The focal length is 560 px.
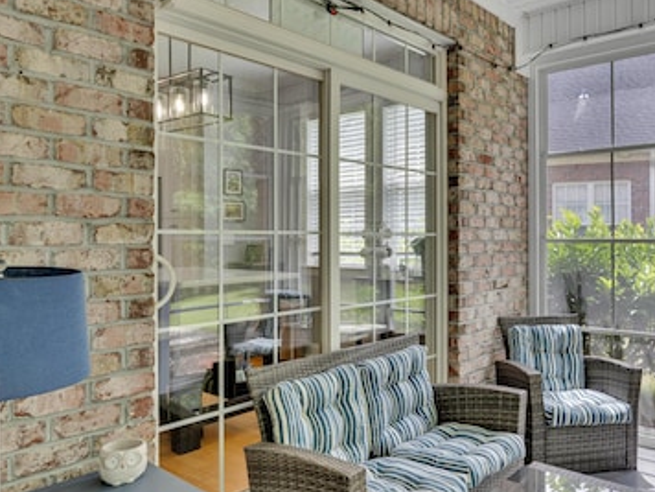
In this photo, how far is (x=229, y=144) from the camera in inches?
99.4

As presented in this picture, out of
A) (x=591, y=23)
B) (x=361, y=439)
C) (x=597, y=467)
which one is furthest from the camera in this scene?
(x=591, y=23)

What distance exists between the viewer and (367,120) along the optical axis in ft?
10.4

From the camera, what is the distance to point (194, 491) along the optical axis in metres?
1.76

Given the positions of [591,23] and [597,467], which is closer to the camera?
[597,467]

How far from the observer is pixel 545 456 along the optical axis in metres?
3.12

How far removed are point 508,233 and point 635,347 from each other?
1.22m

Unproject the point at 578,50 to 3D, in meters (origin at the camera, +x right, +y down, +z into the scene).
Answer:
(1.89, -1.47, 3.91)

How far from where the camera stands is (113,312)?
2033 millimetres

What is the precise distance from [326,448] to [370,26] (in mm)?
2237

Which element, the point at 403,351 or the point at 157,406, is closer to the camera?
the point at 157,406

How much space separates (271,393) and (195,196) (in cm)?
87

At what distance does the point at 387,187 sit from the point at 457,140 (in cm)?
68

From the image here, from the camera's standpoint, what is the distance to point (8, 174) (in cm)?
184

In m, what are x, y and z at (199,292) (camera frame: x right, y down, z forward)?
(-0.51, 0.19, 2.44)

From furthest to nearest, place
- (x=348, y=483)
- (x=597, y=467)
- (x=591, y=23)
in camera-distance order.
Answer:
1. (x=591, y=23)
2. (x=597, y=467)
3. (x=348, y=483)

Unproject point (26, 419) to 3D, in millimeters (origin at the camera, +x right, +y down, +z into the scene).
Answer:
(-884, 522, 1851)

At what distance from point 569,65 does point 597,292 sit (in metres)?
1.73

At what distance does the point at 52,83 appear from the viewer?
1.92 meters

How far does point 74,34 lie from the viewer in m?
1.96

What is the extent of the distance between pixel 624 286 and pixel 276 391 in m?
2.70

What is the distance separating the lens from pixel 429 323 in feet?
11.9

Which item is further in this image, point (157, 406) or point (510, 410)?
point (510, 410)
